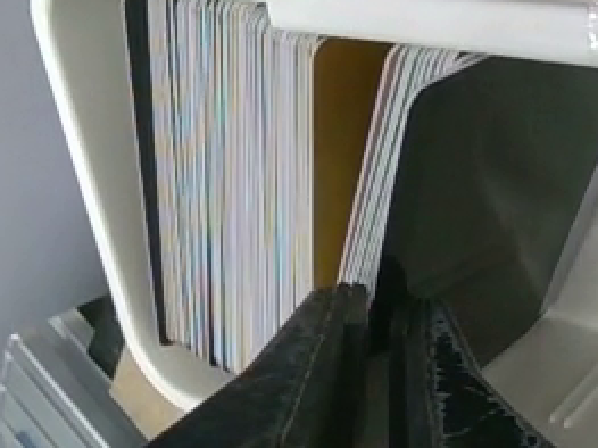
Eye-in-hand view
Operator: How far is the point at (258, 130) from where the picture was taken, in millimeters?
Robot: Maybe 161 millimeters.
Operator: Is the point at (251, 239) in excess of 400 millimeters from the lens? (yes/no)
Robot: no
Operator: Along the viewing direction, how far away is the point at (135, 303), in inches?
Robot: It's about 8 inches away.
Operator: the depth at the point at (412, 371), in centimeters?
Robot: Somewhere near 11 centimeters.
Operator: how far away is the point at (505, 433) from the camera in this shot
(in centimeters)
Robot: That's 9 centimeters.
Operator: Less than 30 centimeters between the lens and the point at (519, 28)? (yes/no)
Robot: yes
